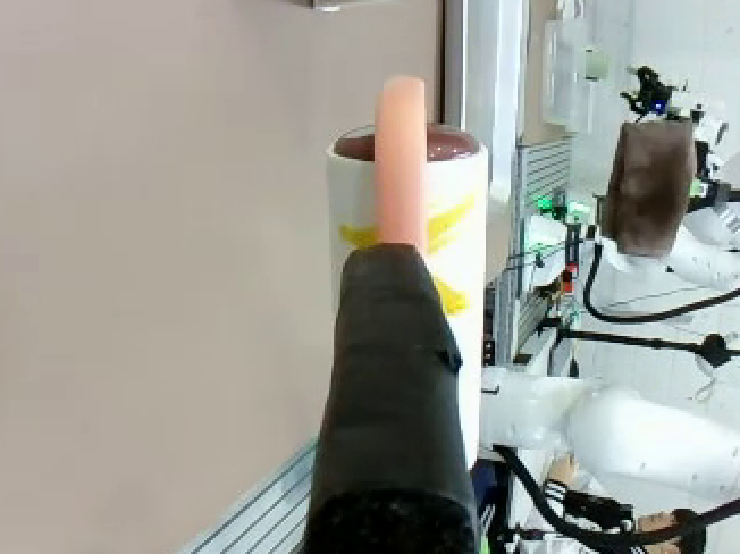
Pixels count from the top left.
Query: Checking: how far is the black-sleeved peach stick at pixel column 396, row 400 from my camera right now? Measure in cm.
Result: The black-sleeved peach stick at pixel column 396, row 400 sits about 11.0 cm away.
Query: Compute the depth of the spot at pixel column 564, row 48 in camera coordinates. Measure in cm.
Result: The spot at pixel column 564, row 48 sits about 247.0 cm away.
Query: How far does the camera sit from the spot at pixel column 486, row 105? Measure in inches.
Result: Roughly 42.0 in from the viewpoint.
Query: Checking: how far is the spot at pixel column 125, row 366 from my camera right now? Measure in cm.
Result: The spot at pixel column 125, row 366 sits about 41.4 cm away.
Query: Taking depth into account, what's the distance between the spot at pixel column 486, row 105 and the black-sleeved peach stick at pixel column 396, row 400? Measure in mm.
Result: Approximately 999 mm.
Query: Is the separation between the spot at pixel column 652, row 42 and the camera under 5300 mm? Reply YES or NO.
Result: YES
